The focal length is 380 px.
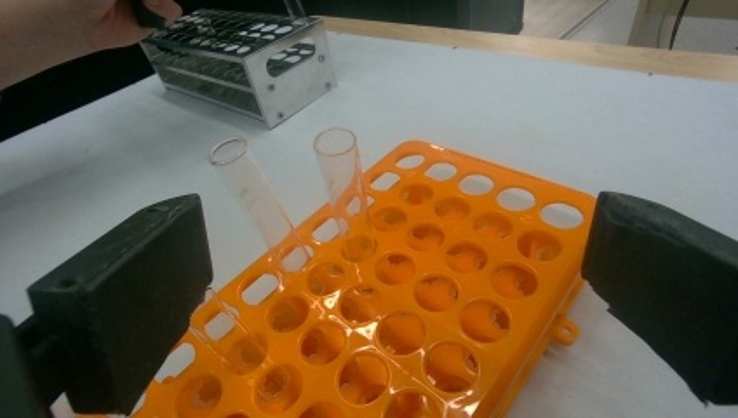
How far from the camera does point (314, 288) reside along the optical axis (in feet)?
0.57

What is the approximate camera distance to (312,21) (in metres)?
0.38

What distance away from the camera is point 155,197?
0.33 m

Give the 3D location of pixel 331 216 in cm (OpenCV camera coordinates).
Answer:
(-2.0, 0.4, 20.3)

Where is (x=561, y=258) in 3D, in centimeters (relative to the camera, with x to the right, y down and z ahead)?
(8.0, 2.1, 15.6)

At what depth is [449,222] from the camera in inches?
7.19

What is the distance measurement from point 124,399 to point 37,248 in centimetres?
34.1

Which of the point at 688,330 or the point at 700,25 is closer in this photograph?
the point at 688,330

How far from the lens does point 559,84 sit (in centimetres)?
34.9

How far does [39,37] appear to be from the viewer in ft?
1.03

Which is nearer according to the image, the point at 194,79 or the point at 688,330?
the point at 688,330

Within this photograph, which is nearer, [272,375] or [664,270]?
[664,270]

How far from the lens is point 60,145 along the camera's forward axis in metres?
0.45

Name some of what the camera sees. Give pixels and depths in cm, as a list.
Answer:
- orange rack (453, 262): 17.1 cm

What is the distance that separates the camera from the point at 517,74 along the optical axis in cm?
37.8

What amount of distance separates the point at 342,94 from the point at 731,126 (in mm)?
327

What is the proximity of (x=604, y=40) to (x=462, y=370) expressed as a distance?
91.05 inches

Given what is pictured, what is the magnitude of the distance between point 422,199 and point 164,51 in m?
0.41
